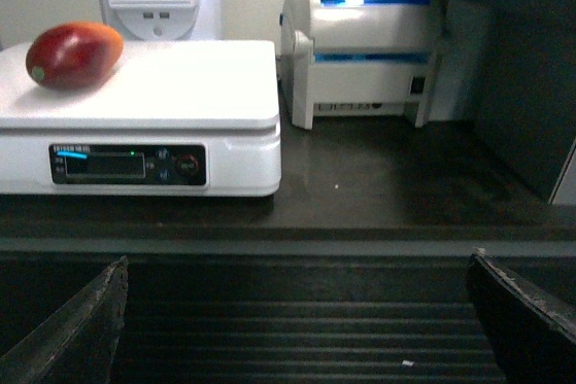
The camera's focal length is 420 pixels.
How wide does the mango near (74, 53) measure?
[A] 3.5 inches
[B] 1.6 inches
A

What's the distance to the mango near (74, 53) from the camera position?
[A] 4.3 inches
[B] 2.3 inches
[C] 14.2 inches
[D] 7.8 inches
C

